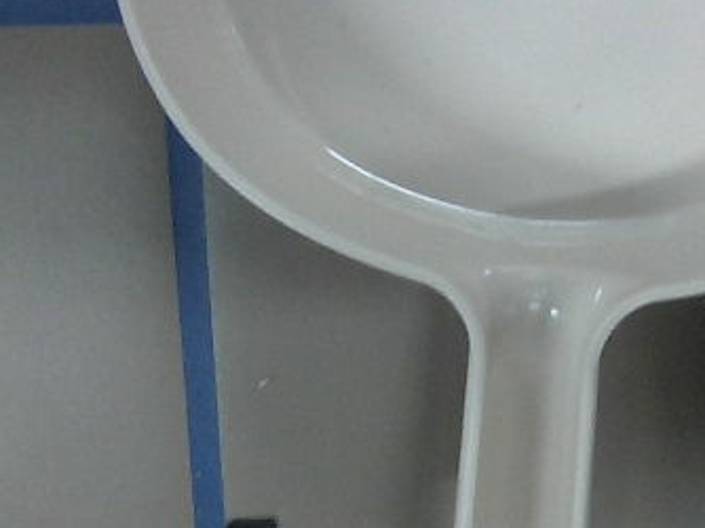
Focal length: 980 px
### Which is nearer to the camera, would you say: pixel x=159, y=326 or pixel x=678, y=36?
pixel x=678, y=36

### What's the distance to pixel x=501, y=91 from the camera position? (Unit: mm) Leave out the unit.
270

### Less than 200 millimeters from the camera: is that where pixel x=254, y=3 is?
nope

